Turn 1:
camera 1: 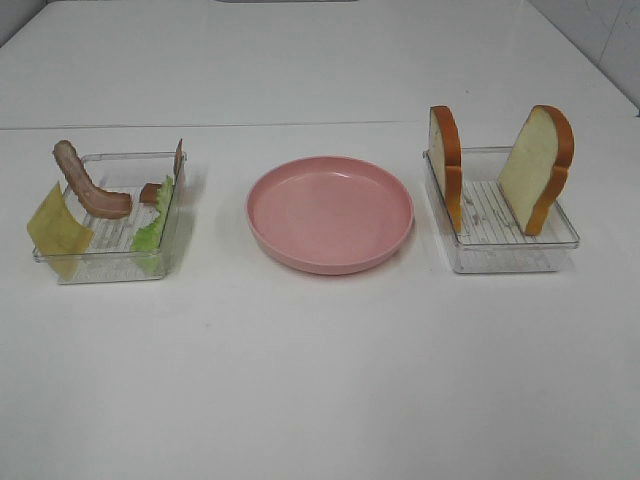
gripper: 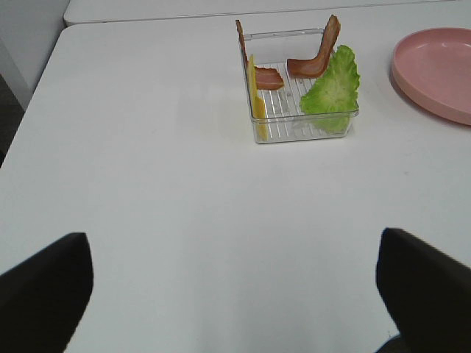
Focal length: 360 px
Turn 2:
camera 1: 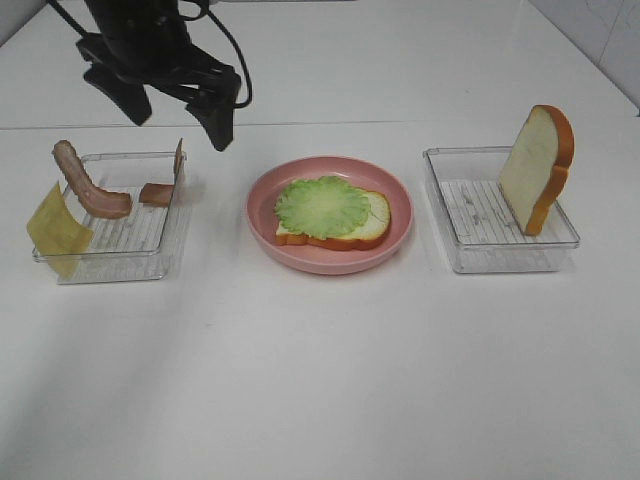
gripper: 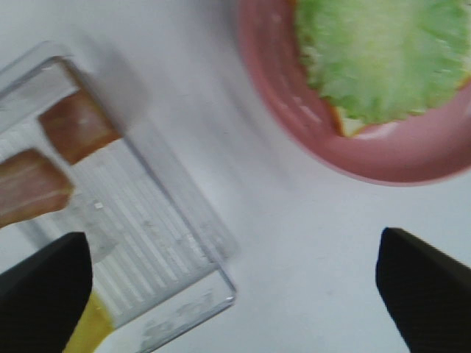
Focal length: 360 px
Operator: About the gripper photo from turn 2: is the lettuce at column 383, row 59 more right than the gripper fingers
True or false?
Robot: True.
